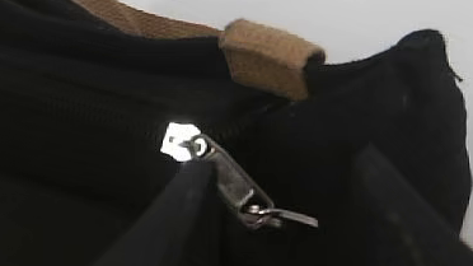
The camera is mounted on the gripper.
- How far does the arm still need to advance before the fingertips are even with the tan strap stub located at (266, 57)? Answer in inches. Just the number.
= 1.4
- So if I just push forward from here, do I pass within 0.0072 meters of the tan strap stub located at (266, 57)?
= no
